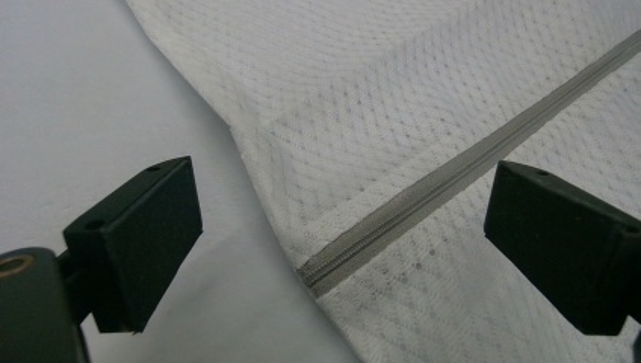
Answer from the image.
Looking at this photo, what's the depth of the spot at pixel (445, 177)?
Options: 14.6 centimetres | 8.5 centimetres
14.6 centimetres
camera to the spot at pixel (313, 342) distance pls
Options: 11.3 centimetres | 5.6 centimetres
11.3 centimetres
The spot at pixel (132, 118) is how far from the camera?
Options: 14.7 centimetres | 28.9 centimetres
14.7 centimetres
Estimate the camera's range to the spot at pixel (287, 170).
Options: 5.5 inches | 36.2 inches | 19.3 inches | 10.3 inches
5.5 inches
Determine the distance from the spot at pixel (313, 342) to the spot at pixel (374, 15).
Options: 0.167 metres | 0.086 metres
0.167 metres
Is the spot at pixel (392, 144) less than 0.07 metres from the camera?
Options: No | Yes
No
